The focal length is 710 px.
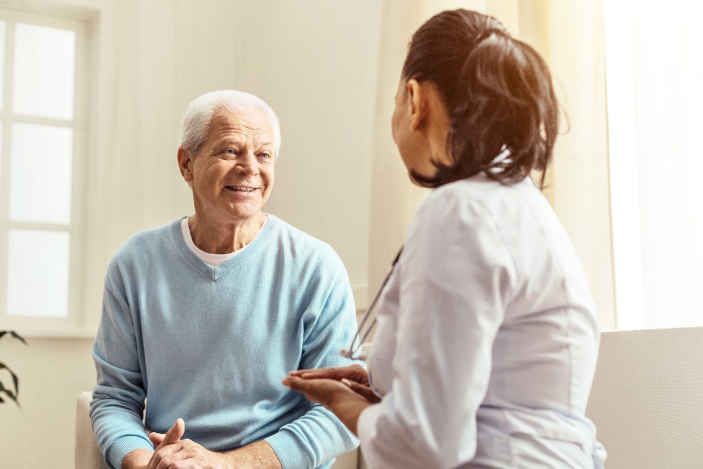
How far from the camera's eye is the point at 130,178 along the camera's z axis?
3488 mm

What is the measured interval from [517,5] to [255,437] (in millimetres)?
1291

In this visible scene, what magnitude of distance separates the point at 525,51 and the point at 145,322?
112 centimetres

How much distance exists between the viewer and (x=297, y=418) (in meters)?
1.63

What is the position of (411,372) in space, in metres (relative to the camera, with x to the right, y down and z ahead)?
(0.06, 0.14, 0.74)

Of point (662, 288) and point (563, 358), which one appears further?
point (662, 288)

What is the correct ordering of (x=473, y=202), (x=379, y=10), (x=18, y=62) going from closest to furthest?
(x=473, y=202)
(x=379, y=10)
(x=18, y=62)

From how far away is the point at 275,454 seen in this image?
1499 millimetres

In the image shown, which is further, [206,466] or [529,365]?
[206,466]

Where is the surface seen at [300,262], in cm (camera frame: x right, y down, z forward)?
(-12, 7, 172)

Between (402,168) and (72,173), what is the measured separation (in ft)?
6.10

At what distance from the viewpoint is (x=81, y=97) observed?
3553 millimetres

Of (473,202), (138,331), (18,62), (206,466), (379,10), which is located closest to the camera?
(473,202)

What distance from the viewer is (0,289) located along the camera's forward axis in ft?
10.7

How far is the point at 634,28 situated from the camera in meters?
1.68

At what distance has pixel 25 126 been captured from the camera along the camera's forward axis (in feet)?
11.3

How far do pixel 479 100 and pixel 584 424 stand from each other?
403 mm

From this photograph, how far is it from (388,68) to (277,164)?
4.39 feet

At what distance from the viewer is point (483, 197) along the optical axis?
0.81m

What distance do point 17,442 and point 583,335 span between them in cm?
307

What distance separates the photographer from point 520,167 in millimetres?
881

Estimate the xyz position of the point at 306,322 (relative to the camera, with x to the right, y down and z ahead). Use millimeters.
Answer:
(-104, 204, 1659)

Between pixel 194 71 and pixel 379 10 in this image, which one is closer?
pixel 379 10
